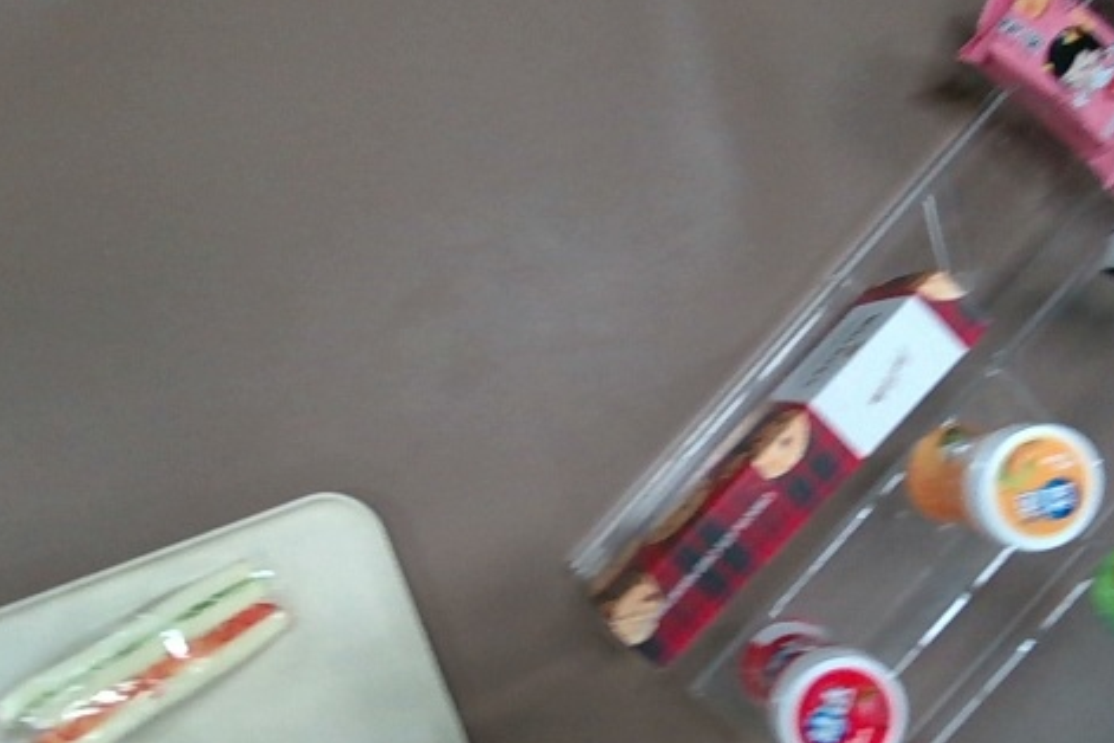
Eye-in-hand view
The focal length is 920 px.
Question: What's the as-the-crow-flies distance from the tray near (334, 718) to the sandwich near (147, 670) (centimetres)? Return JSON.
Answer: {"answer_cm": 11.4}

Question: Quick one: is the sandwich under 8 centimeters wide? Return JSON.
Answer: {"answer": true}

